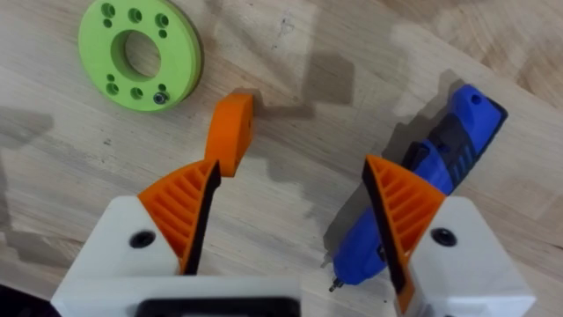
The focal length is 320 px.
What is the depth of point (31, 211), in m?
0.331
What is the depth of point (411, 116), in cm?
27.3
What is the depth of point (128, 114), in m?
0.282
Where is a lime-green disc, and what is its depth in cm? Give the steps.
Position in the image: (114, 18)
Edge pixels: (81, 55), (201, 55)
Size in the image = 201 - 81 = 120 px
Real size ≈ 9.0 cm
Depth = focal length · real size / size in the image = 320 · 9.0 / 120 = 24.0 cm
